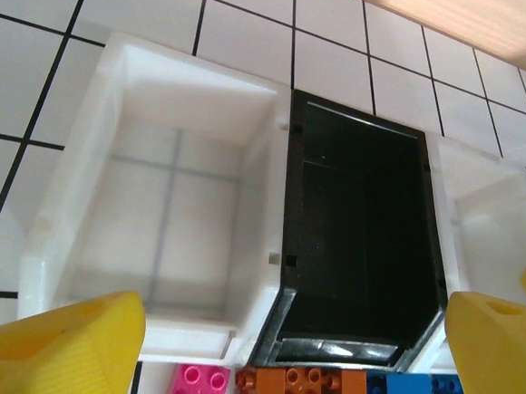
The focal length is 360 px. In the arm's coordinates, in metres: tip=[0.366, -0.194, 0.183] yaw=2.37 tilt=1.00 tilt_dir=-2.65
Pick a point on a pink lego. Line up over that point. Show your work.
Pink lego: pixel (192, 378)
Spot straight below the gripper: (192, 334)
Gap right in the picture ~ 0.008 m
Gap up in the picture ~ -0.023 m
Picture right, in the arm's axes = (cos(yaw), sin(yaw)) = (cos(2.37), sin(2.37)) = (-0.717, 0.697)
Picture up, in the arm's axes = (-sin(yaw), cos(yaw)) = (-0.697, -0.717)
Move = gap right * picture right + gap up * picture up = 0.008 * (-0.717, 0.697) + (-0.023) * (-0.697, -0.717) = (0.010, 0.022) m
Goal = tip + move = (0.366, -0.194) + (0.010, 0.022) = (0.376, -0.172) m
Length of the move = sqrt(0.010**2 + 0.022**2) = 0.024 m
Lined up before the move (within 0.02 m)? 0.024 >= 0.02, so no
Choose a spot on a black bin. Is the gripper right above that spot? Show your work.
Black bin: pixel (361, 301)
Spot straight below the gripper: (192, 334)
Gap right in the picture ~ 0.142 m
Gap up in the picture ~ 0.032 m
Picture right, in the arm's axes = (cos(yaw), sin(yaw)) = (cos(2.37), sin(2.37)) = (-0.717, 0.697)
Picture up, in the arm's axes = (-sin(yaw), cos(yaw)) = (-0.697, -0.717)
Move = gap right * picture right + gap up * picture up = 0.142 * (-0.717, 0.697) + 0.032 * (-0.697, -0.717) = (-0.124, 0.076) m
Goal = tip + move = (0.366, -0.194) + (-0.124, 0.076) = (0.242, -0.118) m
Length of the move = sqrt((-0.124)**2 + 0.076**2) = 0.145 m
Lined up (within 0.02 m)? 0.145 >= 0.02, so no
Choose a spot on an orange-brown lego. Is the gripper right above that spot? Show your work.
Orange-brown lego: pixel (293, 379)
Spot straight below the gripper: (192, 334)
Gap right in the picture ~ 0.073 m
Gap up in the picture ~ -0.024 m
Picture right, in the arm's axes = (cos(yaw), sin(yaw)) = (cos(2.37), sin(2.37)) = (-0.717, 0.697)
Picture up, in the arm's axes = (-sin(yaw), cos(yaw)) = (-0.697, -0.717)
Move = gap right * picture right + gap up * picture up = 0.073 * (-0.717, 0.697) + (-0.024) * (-0.697, -0.717) = (-0.036, 0.068) m
Goal = tip + move = (0.366, -0.194) + (-0.036, 0.068) = (0.330, -0.126) m
Length of the move = sqrt((-0.036)**2 + 0.068**2) = 0.077 m
Lined up (within 0.02 m)? 0.077 >= 0.02, so no
